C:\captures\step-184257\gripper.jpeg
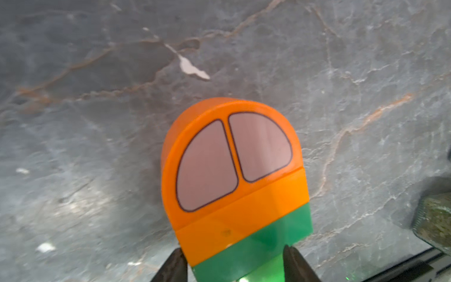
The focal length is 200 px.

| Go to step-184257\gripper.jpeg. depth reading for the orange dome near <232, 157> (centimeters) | 7.9 |
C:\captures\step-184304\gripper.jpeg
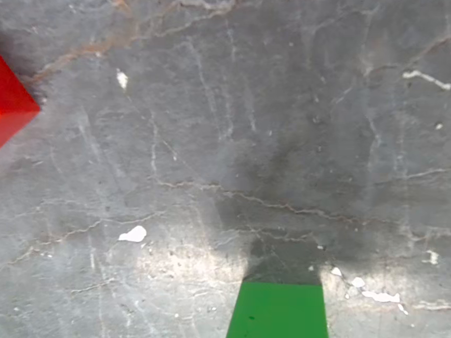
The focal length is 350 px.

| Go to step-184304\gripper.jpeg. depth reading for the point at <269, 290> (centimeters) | 12.7 |
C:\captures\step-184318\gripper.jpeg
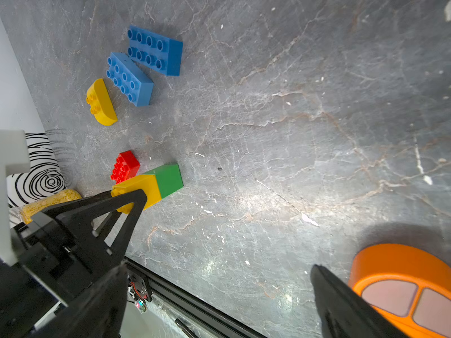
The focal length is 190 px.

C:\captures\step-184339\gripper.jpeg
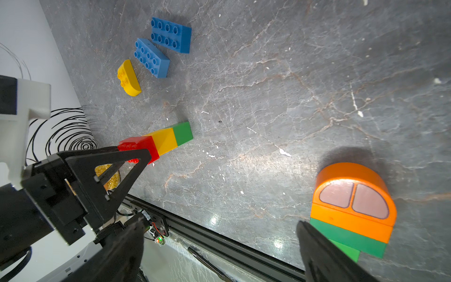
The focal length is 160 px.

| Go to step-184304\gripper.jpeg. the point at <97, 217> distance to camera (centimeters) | 14.2 |
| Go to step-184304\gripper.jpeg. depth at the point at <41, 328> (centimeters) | 15.9 |
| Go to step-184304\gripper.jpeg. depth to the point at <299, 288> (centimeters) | 12.7 |
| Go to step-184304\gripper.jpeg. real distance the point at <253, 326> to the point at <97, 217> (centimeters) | 7.4 |
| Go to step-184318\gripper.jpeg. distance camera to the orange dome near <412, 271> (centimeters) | 12.7 |
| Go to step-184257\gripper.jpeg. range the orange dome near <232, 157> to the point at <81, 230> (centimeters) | 8.2 |
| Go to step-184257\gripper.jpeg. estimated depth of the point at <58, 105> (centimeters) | 8.6 |
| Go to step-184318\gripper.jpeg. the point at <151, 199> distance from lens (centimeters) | 22.0 |
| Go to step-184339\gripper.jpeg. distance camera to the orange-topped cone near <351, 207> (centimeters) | 15.5 |
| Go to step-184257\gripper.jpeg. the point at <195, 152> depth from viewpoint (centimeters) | 7.4 |
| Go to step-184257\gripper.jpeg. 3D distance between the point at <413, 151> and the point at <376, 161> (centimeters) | 4.8 |
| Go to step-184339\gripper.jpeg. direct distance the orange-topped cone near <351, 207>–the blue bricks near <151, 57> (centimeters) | 32.7 |
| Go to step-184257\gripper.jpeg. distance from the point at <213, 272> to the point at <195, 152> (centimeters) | 5.1 |
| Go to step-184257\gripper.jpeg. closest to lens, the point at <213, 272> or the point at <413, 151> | point at <213, 272> |
